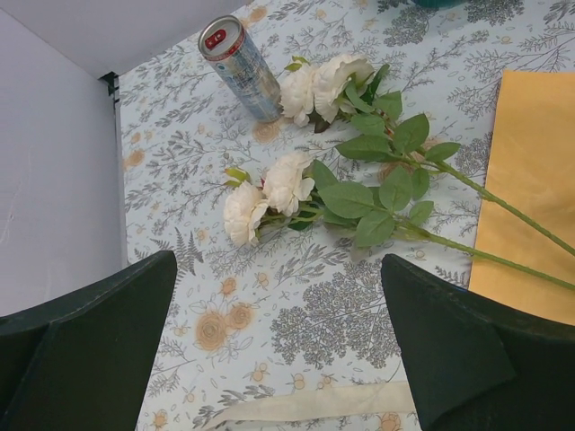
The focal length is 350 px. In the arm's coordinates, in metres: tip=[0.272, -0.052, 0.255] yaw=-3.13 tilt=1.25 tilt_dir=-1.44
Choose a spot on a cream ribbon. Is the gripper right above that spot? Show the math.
Cream ribbon: at (382, 397)
Spot straight below the gripper: (360, 311)
Offset right in the image ≈ 0.015 m
Offset up in the image ≈ -0.079 m
Image right, in the arm's axes = (cos(yaw), sin(yaw)) = (cos(-3.13), sin(-3.13)) = (-1.000, -0.012)
Image up, in the arm's axes = (-sin(yaw), cos(yaw)) = (0.012, -1.000)
Move = offset right * image right + offset up * image up = 0.015 * (-1.000, -0.012) + (-0.079) * (0.012, -1.000) = (-0.016, 0.079) m
Goal = tip + move = (0.272, -0.052) + (-0.016, 0.079) = (0.256, 0.027) m
Distance to move = sqrt((-0.016)^2 + 0.079^2) = 0.081 m
Lined up (within 0.02 m)? 0.081 >= 0.02, so no
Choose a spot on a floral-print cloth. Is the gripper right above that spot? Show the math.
Floral-print cloth: at (282, 316)
Spot straight below the gripper: (360, 311)
Offset right in the image ≈ -0.086 m
Offset up in the image ≈ -0.003 m
Image right, in the arm's axes = (cos(yaw), sin(yaw)) = (cos(-3.13), sin(-3.13)) = (-1.000, -0.012)
Image up, in the arm's axes = (-sin(yaw), cos(yaw)) = (0.012, -1.000)
Move = offset right * image right + offset up * image up = -0.086 * (-1.000, -0.012) + (-0.003) * (0.012, -1.000) = (0.086, 0.004) m
Goal = tip + move = (0.272, -0.052) + (0.086, 0.004) = (0.358, -0.048) m
Distance to move = sqrt(0.086^2 + 0.004^2) = 0.086 m
Lined up (within 0.02 m)? 0.086 >= 0.02, so no
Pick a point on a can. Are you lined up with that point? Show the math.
Can: at (226, 45)
Spot straight below the gripper: (360, 311)
Offset right in the image ≈ -0.095 m
Offset up in the image ≈ 0.252 m
Image right, in the arm's axes = (cos(yaw), sin(yaw)) = (cos(-3.13), sin(-3.13)) = (-1.000, -0.012)
Image up, in the arm's axes = (-sin(yaw), cos(yaw)) = (0.012, -1.000)
Move = offset right * image right + offset up * image up = -0.095 * (-1.000, -0.012) + 0.252 * (0.012, -1.000) = (0.098, -0.251) m
Goal = tip + move = (0.272, -0.052) + (0.098, -0.251) = (0.370, -0.303) m
Distance to move = sqrt(0.098^2 + (-0.251)^2) = 0.269 m
Lined up (within 0.02 m)? 0.269 >= 0.02, so no
